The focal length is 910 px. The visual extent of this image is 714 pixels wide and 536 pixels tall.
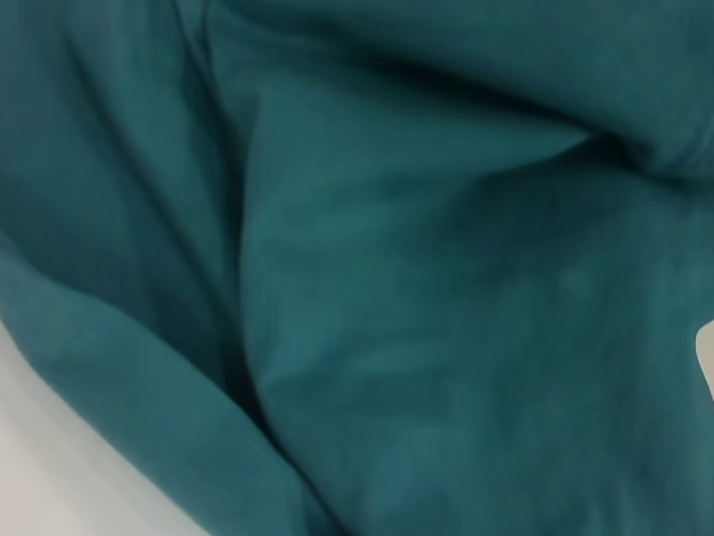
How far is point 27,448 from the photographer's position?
206 mm

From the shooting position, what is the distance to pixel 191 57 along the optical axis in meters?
0.212

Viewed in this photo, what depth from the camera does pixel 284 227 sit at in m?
0.200

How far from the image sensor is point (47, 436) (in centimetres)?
20.8

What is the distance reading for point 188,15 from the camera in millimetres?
212

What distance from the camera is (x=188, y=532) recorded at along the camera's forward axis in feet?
0.686

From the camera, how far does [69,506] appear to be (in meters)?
0.204

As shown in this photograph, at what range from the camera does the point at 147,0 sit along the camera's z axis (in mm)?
210
